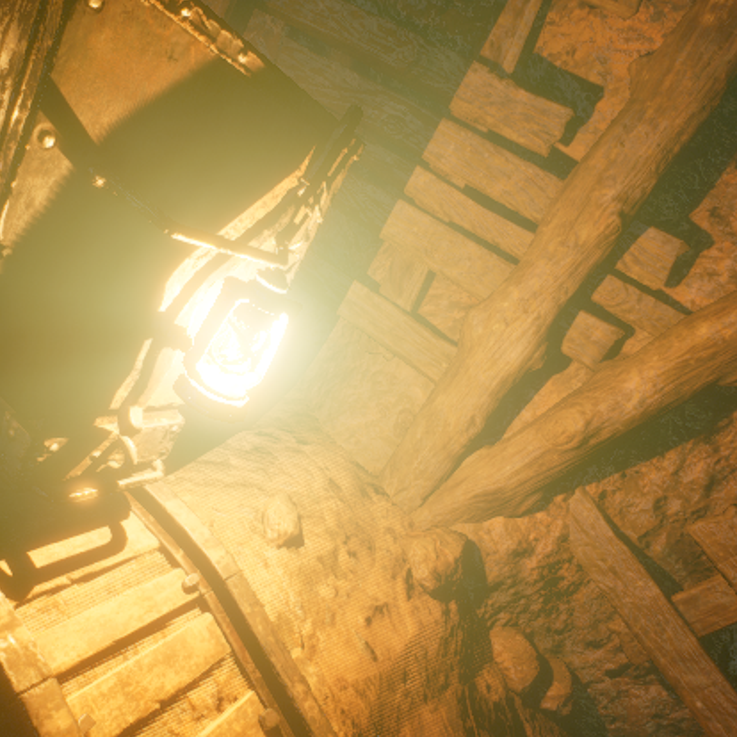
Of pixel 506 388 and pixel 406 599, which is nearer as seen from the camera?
pixel 406 599

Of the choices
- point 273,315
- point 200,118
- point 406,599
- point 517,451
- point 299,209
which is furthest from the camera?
point 517,451

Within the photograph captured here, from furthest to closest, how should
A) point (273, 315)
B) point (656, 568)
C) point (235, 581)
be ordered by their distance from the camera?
point (656, 568)
point (235, 581)
point (273, 315)

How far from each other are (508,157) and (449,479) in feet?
5.87

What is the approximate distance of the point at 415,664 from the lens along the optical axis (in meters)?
2.43

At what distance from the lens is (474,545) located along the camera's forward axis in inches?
122

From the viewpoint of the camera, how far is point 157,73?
1.08m

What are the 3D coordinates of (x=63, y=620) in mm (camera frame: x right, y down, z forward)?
(-822, 679, 1439)

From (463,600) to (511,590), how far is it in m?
0.35

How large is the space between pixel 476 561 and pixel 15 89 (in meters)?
2.88

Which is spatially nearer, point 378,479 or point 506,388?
point 506,388

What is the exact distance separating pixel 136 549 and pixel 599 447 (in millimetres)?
2187

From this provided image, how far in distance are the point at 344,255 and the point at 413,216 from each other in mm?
853

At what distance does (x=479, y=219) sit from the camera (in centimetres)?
330

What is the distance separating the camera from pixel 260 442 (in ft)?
10.2

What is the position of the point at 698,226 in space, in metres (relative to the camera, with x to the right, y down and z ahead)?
(1.71, -0.72, 3.15)

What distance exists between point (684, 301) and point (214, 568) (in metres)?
2.66

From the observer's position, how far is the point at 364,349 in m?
3.64

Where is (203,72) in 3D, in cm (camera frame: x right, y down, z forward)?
(-34, -60, 116)

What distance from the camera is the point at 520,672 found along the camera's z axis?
10.0ft

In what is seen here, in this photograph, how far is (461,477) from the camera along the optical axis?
3139 mm

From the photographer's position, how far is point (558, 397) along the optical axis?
3.24m

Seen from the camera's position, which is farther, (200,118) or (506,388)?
(506,388)
